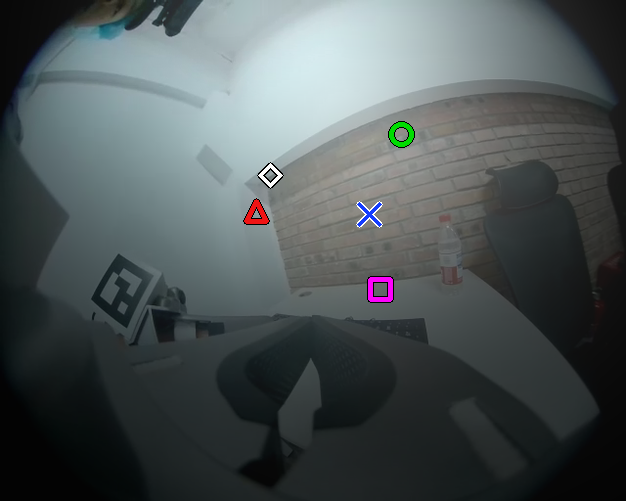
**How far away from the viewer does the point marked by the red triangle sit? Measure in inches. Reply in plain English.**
That's 33.9 in.

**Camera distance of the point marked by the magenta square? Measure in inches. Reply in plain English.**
Depth: 22.2 in.

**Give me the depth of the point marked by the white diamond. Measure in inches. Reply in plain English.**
It's roughly 32.8 in from the lens.

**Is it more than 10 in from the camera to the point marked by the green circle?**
Yes.

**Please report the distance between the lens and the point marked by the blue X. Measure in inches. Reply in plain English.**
Depth: 24.9 in.

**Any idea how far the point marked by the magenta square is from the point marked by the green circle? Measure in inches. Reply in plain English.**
About 27.0 in apart.

